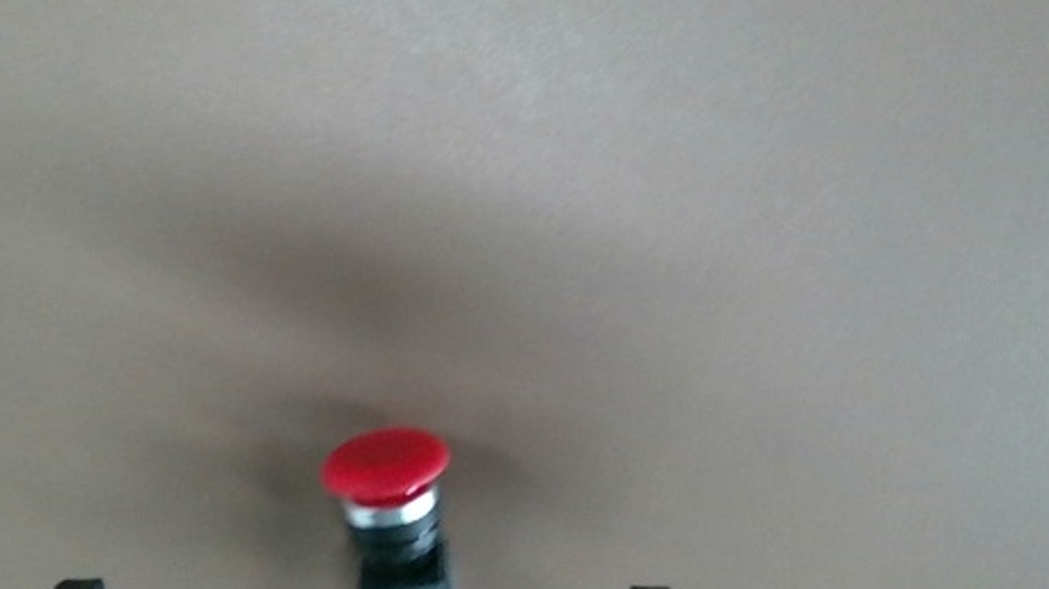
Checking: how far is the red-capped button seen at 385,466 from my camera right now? 0.265 meters
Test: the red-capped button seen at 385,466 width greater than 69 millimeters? No
